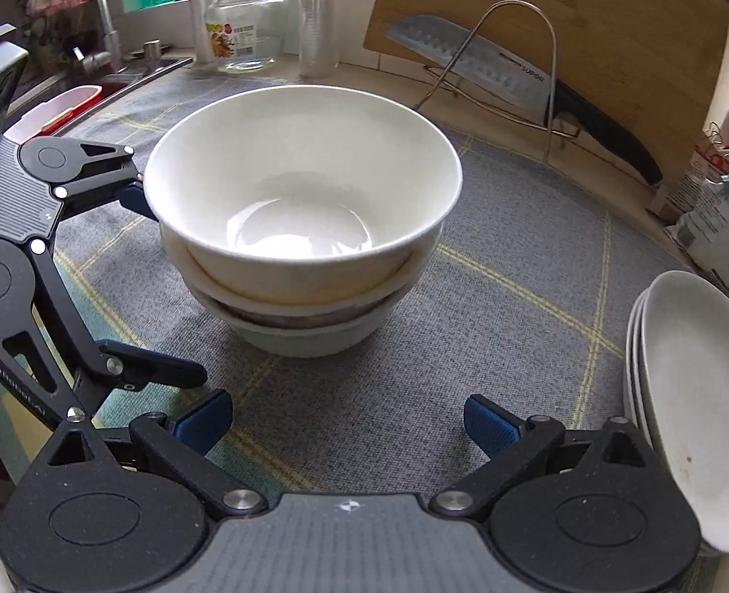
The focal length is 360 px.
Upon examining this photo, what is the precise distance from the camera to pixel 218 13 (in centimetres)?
32.5

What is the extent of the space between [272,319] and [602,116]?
0.309 m

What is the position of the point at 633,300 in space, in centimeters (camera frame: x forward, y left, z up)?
(20.8, -19.5, 0.0)

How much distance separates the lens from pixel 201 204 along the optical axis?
12.9 cm

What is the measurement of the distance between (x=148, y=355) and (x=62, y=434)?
0.063 metres

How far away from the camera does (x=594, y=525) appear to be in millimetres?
39

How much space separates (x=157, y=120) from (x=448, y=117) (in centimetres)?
30.1

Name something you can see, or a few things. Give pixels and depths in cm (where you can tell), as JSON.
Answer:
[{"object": "red-rimmed tub", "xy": [57, 110]}, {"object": "wire rack", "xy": [517, 67]}, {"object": "knife", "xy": [483, 76], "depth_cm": 27.6}, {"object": "cutting board", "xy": [604, 42]}, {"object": "plates", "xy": [691, 396]}]

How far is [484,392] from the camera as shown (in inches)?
6.34

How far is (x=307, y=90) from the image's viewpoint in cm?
14.3

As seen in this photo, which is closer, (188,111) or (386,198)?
(386,198)

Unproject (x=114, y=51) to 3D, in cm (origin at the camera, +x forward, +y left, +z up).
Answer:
(42.8, 45.1, 46.3)

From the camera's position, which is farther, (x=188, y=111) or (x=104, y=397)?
(x=188, y=111)

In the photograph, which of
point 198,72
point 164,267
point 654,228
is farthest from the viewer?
point 198,72

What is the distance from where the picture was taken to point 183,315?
6.72 inches

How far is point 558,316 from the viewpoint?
0.193 meters

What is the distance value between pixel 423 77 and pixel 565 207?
25.5 centimetres

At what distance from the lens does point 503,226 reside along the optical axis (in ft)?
0.769
